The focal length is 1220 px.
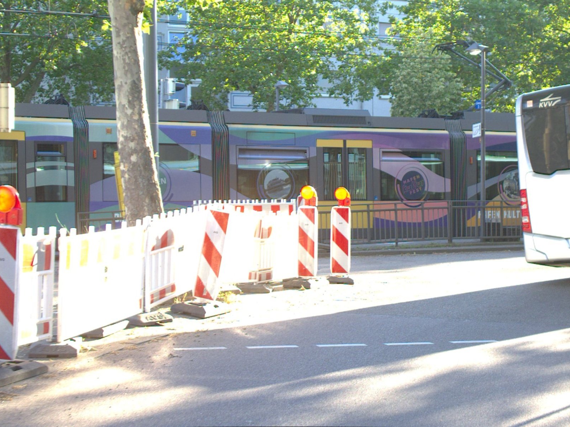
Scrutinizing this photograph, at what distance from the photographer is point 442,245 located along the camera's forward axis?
88.4ft

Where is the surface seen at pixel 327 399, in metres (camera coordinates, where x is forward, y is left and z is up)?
(8.93, -0.31, -1.35)

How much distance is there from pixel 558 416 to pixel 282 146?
19961mm

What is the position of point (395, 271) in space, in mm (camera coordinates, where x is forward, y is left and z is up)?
(22178, -2000, -1047)

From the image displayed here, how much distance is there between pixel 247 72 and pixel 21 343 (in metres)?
37.3

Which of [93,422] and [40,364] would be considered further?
[40,364]

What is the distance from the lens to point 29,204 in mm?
24975

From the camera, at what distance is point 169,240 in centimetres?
1315

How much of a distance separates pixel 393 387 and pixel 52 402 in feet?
8.61

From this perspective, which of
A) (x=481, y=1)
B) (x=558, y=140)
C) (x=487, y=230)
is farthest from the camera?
(x=481, y=1)

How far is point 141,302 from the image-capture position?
40.6ft

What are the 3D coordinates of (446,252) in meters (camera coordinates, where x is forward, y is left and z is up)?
(26.26, -3.48, -0.83)

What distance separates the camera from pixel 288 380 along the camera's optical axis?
9.69 metres

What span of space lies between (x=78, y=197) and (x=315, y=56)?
23.6 m

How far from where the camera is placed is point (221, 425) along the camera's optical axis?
8.02 m

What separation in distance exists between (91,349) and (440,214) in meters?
19.9

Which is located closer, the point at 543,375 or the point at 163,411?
the point at 163,411

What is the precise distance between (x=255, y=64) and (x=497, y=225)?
20.6 meters

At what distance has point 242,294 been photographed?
1495cm

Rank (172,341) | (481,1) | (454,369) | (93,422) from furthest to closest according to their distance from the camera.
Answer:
(481,1), (172,341), (454,369), (93,422)

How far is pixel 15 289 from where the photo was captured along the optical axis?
9301 mm

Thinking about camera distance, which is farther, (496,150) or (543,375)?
(496,150)

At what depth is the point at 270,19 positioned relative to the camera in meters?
52.6
